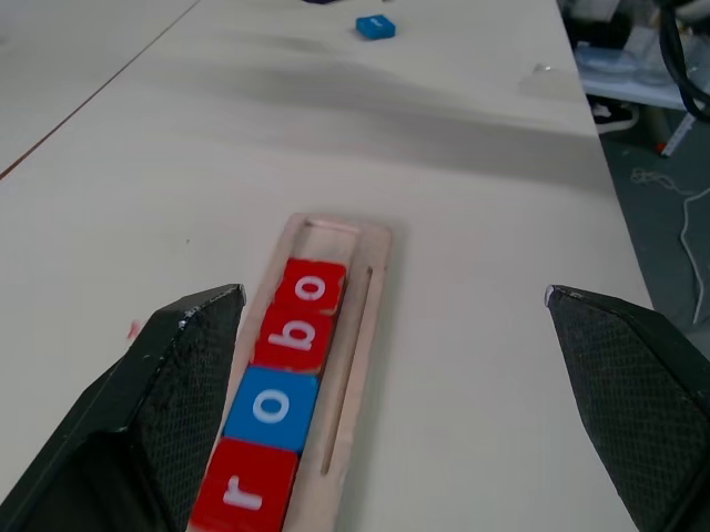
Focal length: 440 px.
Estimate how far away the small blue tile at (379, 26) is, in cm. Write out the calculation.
Actual size ≈ 3.5 cm
Opposite edges: (355, 30), (394, 25)
Size in the image = √((394 - 355)² + (30 - 25)²) = 39 px
Distance = focal length · actual size / size in the image = 440 · 3.5 / 39 = 39.5 cm
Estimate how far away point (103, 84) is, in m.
0.310
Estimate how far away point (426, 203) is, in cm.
26.2
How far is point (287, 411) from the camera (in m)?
0.170
